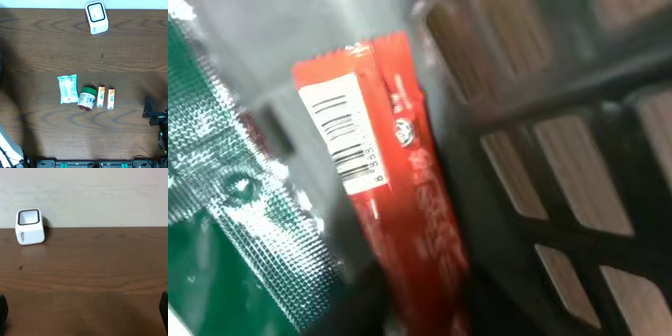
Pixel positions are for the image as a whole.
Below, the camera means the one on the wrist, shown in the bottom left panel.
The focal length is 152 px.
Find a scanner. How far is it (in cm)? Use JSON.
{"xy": [30, 226], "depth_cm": 47.4}
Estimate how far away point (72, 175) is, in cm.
50.5
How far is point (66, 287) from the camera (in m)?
0.329
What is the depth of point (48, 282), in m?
0.346
